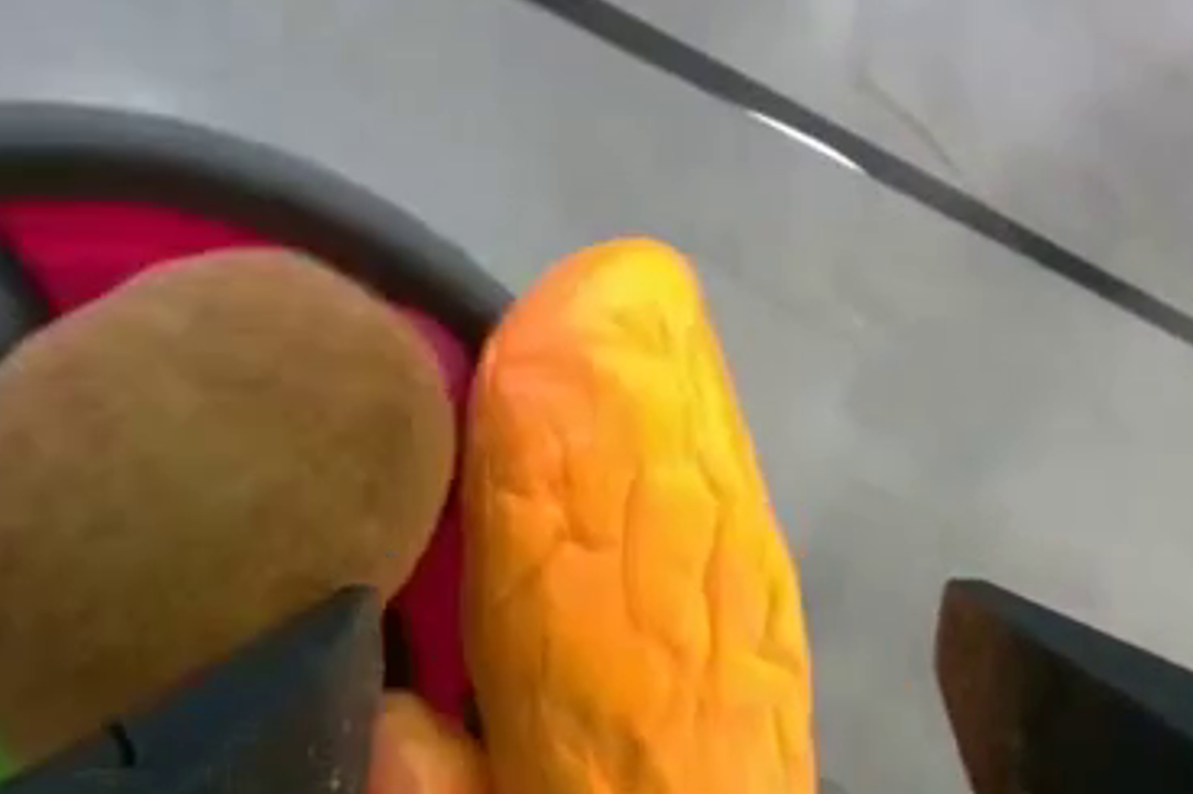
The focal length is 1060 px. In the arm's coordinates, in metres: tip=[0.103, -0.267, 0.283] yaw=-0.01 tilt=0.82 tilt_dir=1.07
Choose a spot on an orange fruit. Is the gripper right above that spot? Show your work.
Orange fruit: pixel (627, 614)
Going straight down, the gripper lands at: (508, 688)
Gap right in the picture ≈ 0.012 m
Gap up in the picture ≈ 0.010 m
Picture right, in the arm's axes = (cos(yaw), sin(yaw)) = (cos(-0.01), sin(-0.01)) = (1.000, -0.010)
Picture up, in the arm's axes = (-sin(yaw), cos(yaw)) = (0.010, 1.000)
Move = gap right × picture right + gap up × picture up = 0.012 × (1.000, -0.010) + 0.010 × (0.010, 1.000) = (0.012, 0.010) m
Goal = tip + move = (0.103, -0.267) + (0.012, 0.010) = (0.115, -0.257) m
Distance to move = √(0.012² + 0.010²) = 0.016 m
Lined up (within 0.02 m)? 0.016 < 0.02, so yes
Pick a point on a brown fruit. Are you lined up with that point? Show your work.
Brown fruit: pixel (153, 497)
Going straight down, the gripper lands at: (508, 688)
Gap right in the picture ≈ -0.052 m
Gap up in the picture ≈ 0.014 m
Picture right, in the arm's axes = (cos(yaw), sin(yaw)) = (cos(-0.01), sin(-0.01)) = (1.000, -0.010)
Picture up, in the arm's axes = (-sin(yaw), cos(yaw)) = (0.010, 1.000)
Move = gap right × picture right + gap up × picture up = -0.052 × (1.000, -0.010) + 0.014 × (0.010, 1.000) = (-0.052, 0.015) m
Goal = tip + move = (0.103, -0.267) + (-0.052, 0.015) = (0.051, -0.252) m
Distance to move = √((-0.052)² + 0.015²) = 0.054 m
Lined up (within 0.02 m)? 0.054 ≥ 0.02, so no
